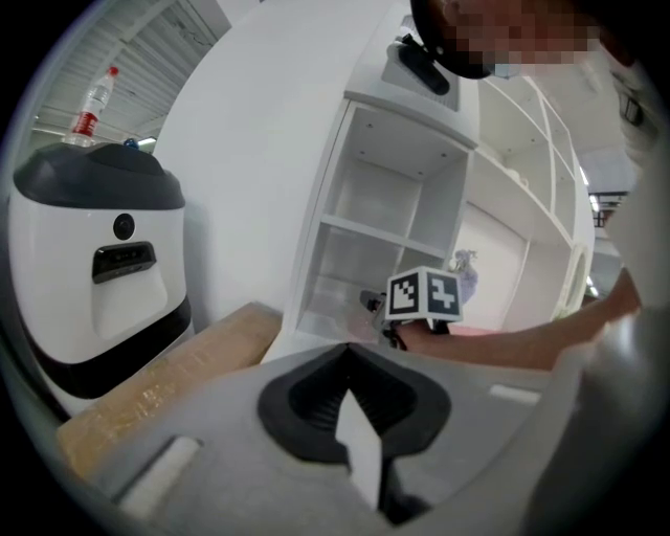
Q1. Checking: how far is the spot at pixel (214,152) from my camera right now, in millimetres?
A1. About 451 millimetres

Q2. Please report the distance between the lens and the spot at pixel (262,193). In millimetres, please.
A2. About 486 millimetres

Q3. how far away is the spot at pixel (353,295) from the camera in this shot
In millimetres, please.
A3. About 545 millimetres

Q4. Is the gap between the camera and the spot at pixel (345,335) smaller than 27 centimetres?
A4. No

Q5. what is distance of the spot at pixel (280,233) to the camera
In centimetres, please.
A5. About 51.4 centimetres

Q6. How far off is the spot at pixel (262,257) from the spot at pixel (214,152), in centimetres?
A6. About 48.9 centimetres

